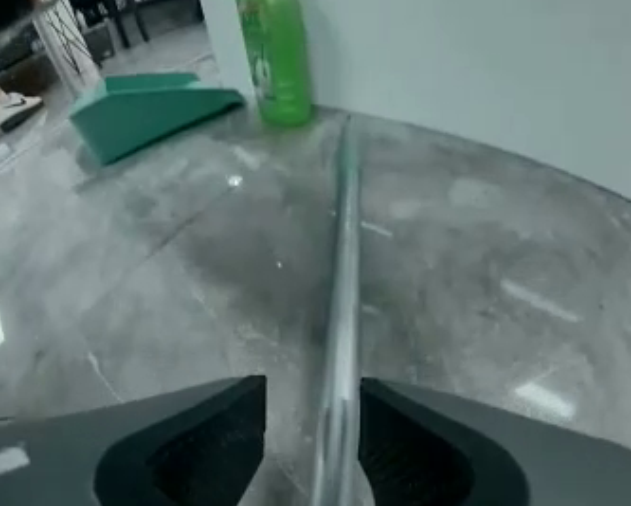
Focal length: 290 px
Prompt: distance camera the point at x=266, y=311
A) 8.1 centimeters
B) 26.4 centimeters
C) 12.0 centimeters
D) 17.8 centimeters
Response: D

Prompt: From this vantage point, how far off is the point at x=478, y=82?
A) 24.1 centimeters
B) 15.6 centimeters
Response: A

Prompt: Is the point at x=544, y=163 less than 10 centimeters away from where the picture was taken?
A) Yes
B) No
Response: B

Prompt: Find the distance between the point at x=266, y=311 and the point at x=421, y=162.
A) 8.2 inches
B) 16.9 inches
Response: A

